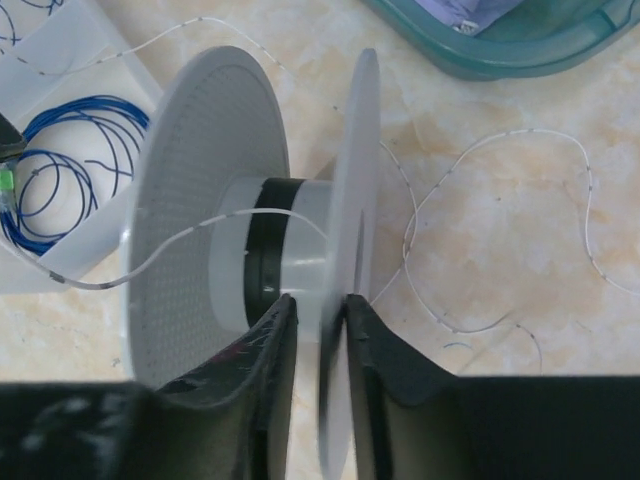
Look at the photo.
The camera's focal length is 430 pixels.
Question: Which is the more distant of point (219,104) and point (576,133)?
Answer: point (576,133)

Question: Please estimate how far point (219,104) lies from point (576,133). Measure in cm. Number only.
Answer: 25.8

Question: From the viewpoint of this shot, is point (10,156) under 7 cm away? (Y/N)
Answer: N.

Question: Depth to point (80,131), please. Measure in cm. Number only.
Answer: 36.2

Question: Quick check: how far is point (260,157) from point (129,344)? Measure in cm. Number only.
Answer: 11.3

